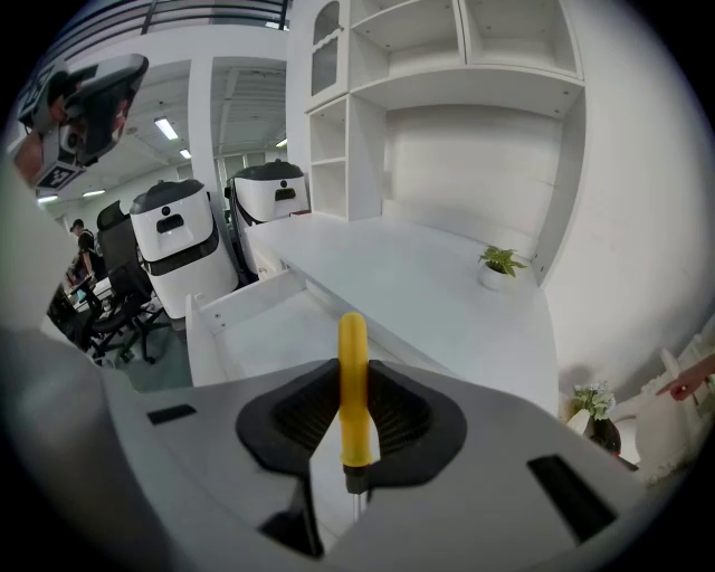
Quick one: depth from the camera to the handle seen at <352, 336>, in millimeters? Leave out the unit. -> 111
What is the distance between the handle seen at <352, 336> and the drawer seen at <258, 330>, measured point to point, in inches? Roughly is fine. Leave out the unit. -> 14
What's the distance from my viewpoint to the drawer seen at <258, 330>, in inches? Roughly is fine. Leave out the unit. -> 14
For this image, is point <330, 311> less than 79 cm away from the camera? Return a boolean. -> True
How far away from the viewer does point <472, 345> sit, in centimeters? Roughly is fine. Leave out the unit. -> 19
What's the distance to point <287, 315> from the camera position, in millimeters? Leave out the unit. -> 410
